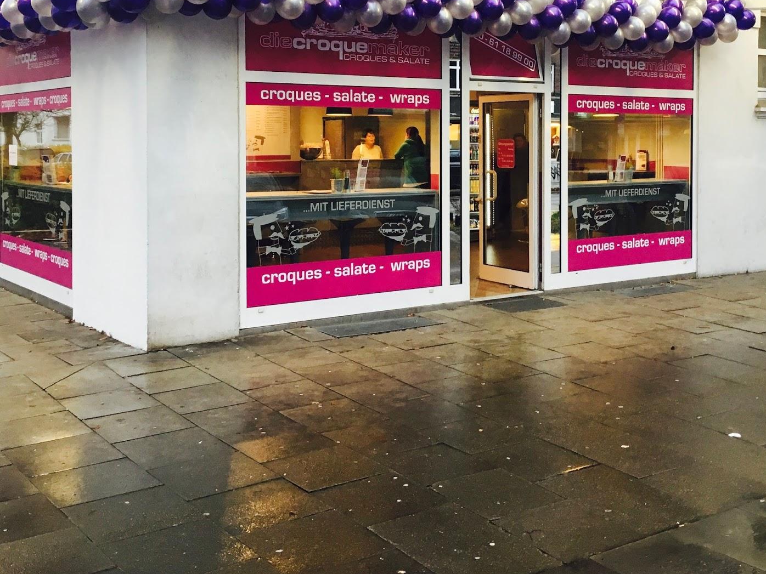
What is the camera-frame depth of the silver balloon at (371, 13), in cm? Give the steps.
Edges: (360, 23), (380, 3)
Actual size across the view ~ 25.8 cm
Apparent size = sqrt((380 - 360)**2 + (23 - 3)**2) = 28 px
Focal length ~ 950 px
Depth = focal length * actual size / apparent size = 950 * 25.8 / 28 = 875.4 cm
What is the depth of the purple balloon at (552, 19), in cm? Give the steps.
Edges: (541, 26), (560, 9)
Actual size across the view ~ 26.3 cm
Apparent size = sqrt((560 - 541)**2 + (26 - 9)**2) = 25 px
Depth = focal length * actual size / apparent size = 950 * 26.3 / 25 = 999.4 cm
